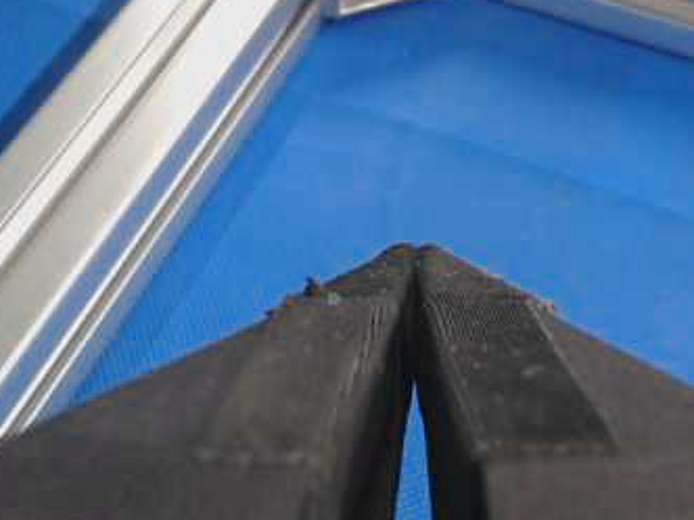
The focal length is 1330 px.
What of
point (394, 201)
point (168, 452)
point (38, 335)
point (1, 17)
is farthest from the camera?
point (1, 17)

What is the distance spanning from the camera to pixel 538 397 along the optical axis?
89 mm

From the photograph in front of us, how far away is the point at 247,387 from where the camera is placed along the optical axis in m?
0.092

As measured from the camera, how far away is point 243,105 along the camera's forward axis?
28.9 centimetres

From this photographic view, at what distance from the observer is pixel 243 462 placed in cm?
7.6

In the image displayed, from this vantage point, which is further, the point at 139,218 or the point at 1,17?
the point at 1,17

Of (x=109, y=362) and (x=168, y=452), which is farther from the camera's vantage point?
(x=109, y=362)

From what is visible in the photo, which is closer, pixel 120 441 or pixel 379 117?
pixel 120 441

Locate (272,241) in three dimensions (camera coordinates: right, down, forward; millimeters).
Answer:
(-15, -4, 276)

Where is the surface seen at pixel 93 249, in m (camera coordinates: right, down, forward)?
(-0.046, -0.002, 0.243)

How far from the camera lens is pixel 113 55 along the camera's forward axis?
27.4 cm

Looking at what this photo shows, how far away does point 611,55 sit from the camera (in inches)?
12.34

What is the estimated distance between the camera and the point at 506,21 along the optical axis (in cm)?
32.0

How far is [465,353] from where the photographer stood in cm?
10.2

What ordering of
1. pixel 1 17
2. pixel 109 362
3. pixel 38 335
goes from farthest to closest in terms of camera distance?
1. pixel 1 17
2. pixel 109 362
3. pixel 38 335

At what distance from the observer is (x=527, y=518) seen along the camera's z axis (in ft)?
0.230

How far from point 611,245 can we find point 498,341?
7.03 inches

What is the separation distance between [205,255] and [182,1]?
0.058 meters

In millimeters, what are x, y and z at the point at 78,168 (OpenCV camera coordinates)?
(-52, -18, 258)

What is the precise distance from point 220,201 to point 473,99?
0.211 feet

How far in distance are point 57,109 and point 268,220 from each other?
4.8 cm

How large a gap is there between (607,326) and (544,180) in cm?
4.0
